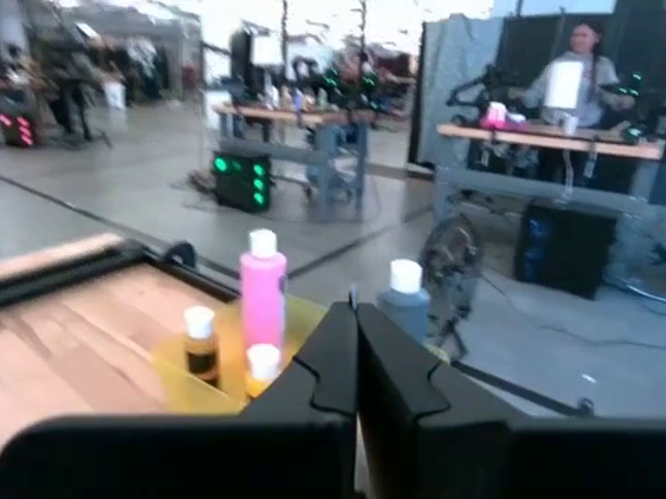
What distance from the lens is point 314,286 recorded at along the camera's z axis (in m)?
2.648

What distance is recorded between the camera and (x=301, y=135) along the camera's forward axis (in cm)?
444.5

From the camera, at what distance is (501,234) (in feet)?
11.483

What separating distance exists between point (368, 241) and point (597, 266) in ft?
4.771

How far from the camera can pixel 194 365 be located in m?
0.455

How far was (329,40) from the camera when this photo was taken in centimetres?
436.9

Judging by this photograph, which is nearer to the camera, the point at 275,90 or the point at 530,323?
the point at 530,323

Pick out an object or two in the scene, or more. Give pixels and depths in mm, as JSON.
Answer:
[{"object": "yellow tray", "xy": [301, 318], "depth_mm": 568}, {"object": "pink bottle", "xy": [261, 290], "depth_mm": 488}]

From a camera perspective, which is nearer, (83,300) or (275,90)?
(83,300)

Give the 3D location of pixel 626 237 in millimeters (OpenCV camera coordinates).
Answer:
(1682, -68, 2638)

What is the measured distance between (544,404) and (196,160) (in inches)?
180.99

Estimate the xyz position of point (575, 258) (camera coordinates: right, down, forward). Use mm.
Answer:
(1379, 51, 2618)

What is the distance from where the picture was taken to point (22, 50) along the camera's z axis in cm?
532.8

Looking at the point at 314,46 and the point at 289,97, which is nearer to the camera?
the point at 289,97

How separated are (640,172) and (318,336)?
121.08 inches

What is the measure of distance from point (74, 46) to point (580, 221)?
585.1 cm

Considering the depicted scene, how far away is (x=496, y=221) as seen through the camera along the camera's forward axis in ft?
12.051

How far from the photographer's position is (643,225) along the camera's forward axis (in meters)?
2.714
